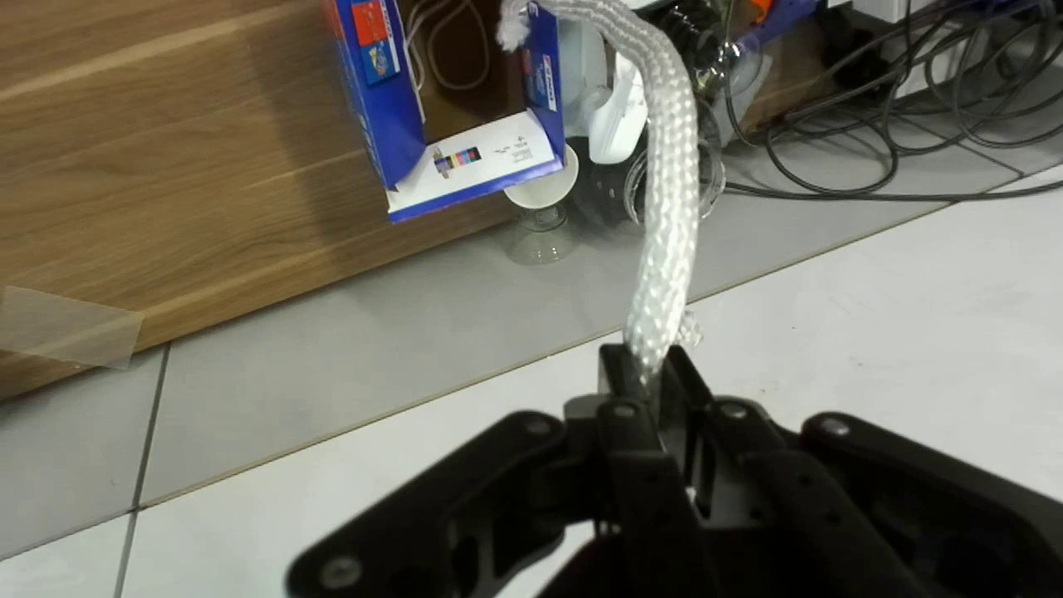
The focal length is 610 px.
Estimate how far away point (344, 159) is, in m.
0.71
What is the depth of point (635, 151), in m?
0.63
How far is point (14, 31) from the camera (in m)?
0.55
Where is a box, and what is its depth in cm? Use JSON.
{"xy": [459, 142], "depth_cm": 55.2}
